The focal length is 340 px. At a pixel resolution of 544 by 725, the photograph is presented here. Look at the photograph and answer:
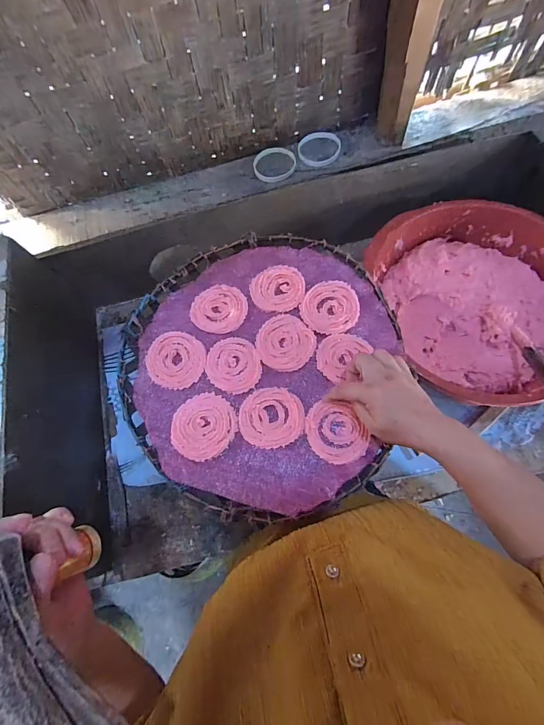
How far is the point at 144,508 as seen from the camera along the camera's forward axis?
617mm

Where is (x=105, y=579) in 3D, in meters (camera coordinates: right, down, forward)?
(-0.285, 0.371, 0.588)

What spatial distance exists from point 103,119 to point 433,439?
2.414 ft

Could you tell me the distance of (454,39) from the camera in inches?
25.51

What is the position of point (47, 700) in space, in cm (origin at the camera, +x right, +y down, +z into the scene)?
(-11.3, 17.0, 17.3)

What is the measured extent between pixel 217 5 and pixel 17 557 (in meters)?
0.70

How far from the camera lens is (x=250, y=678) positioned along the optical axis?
23.5cm

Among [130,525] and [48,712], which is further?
[130,525]

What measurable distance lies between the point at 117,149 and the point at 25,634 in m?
0.76

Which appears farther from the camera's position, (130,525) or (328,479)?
(130,525)

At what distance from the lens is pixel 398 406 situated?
352 mm

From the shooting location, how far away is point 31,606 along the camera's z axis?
0.657ft

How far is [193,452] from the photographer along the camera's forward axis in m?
0.43

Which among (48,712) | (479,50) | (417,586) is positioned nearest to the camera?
(48,712)

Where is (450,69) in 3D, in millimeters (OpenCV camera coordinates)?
(363, -597, 700)

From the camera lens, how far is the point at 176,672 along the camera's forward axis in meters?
0.24

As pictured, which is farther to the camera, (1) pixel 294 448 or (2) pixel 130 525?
(2) pixel 130 525

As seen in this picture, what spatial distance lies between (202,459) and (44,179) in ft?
2.19

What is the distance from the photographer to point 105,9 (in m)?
0.47

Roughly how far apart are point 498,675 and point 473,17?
94.1cm

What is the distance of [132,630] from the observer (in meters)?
1.13

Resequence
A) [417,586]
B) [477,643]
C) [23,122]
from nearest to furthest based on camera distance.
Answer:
[477,643] → [417,586] → [23,122]

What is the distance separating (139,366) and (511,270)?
658mm
